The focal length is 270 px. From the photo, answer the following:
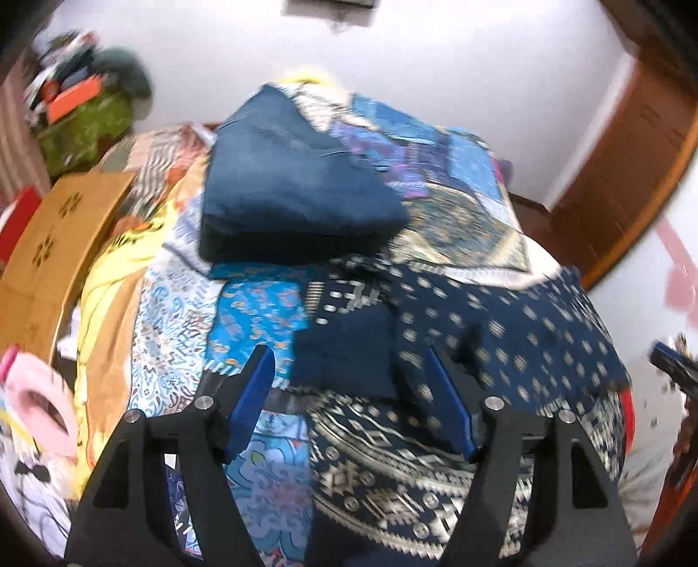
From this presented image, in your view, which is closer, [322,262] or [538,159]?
[322,262]

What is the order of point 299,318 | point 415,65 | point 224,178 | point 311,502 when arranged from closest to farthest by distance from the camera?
point 311,502 → point 224,178 → point 299,318 → point 415,65

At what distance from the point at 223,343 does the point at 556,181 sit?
99.33 inches

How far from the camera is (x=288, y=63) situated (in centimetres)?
94.0

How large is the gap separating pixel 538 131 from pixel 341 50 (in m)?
1.391

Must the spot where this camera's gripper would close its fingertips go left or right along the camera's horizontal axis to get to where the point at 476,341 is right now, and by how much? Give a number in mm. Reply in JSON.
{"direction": "right", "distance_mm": 103}

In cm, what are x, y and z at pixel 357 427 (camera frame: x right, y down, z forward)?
(0.7, 13.9, 22.8)

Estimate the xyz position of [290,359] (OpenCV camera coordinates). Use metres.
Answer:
(-0.065, 0.085, 0.280)

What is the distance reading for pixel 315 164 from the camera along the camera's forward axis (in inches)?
12.45

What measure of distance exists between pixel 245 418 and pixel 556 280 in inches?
17.30

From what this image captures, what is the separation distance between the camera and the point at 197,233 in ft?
1.113

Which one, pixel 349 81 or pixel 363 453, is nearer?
pixel 363 453

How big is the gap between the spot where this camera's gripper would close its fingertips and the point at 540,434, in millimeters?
95

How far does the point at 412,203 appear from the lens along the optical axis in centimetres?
39.9

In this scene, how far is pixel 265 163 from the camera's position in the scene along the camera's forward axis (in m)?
0.259

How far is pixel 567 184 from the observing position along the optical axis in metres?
1.565

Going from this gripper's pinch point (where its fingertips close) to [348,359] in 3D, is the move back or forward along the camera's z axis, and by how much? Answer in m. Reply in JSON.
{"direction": "forward", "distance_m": 0.127}

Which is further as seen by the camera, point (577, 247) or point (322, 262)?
point (577, 247)

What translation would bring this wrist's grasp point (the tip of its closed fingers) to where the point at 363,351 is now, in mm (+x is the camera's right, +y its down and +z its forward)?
(13, 36, 134)

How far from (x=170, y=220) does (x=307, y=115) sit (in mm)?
353

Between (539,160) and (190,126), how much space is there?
2.155 meters

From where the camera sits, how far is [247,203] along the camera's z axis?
24.3 cm

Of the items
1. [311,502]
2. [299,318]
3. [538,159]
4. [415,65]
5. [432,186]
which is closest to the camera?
[311,502]

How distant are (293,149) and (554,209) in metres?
2.358

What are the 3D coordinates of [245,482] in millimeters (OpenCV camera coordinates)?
(-100, 191, 187)

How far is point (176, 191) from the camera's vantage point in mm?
429

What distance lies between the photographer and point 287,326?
1.006ft
